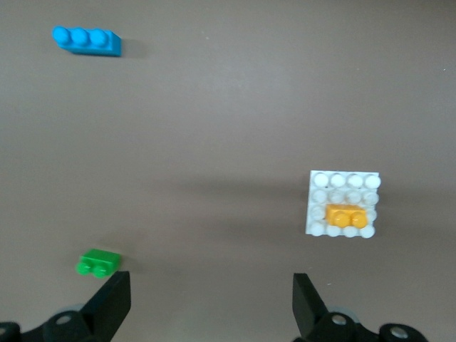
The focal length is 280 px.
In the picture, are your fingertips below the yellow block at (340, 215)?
Yes.

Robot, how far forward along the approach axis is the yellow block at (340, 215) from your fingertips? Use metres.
0.315 m or so.

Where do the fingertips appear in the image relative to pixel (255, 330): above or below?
The fingertips appear above pixel (255, 330) in the image.

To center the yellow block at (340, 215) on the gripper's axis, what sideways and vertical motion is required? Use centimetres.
You'd move 20.3 cm to the right and 3.8 cm down.

